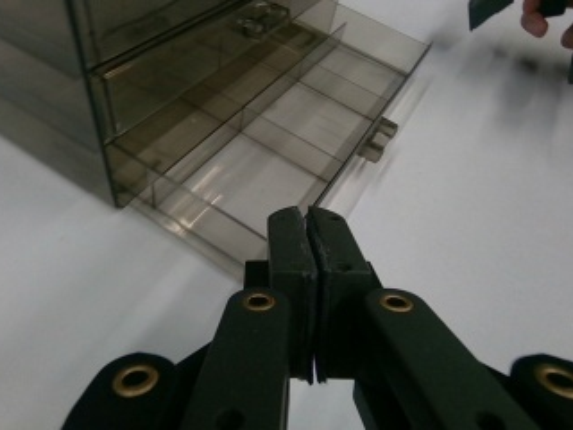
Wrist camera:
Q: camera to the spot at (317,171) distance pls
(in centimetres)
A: About 22.3 cm.
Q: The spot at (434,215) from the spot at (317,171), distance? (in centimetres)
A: About 7.0 cm.
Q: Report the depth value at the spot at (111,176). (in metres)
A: About 0.164 m.
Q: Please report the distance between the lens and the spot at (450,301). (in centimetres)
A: About 18.9 cm.
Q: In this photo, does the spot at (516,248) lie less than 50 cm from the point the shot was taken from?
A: Yes.
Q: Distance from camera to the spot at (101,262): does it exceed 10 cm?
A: Yes.
